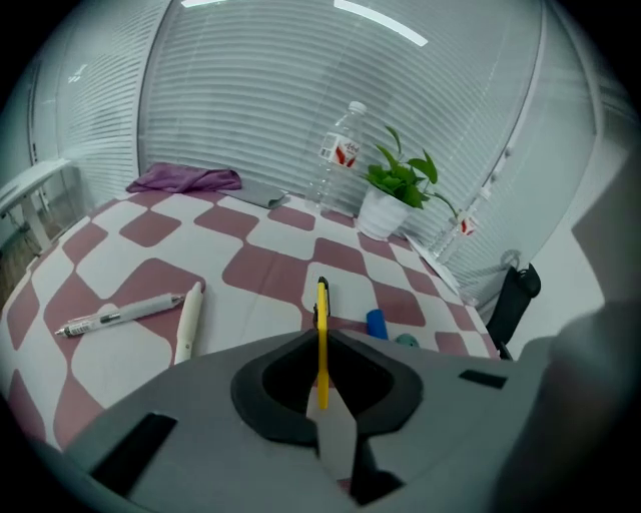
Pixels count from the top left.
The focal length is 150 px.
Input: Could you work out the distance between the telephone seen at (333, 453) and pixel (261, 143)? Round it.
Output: can't see any telephone
Input: Do you see a white marker anywhere?
Output: yes
Input: How far is pixel (313, 232) from where the picture was taken? Round it.
Output: 10 inches
Input: whats closer to the camera pixel (298, 271) or the potted plant
Output: pixel (298, 271)
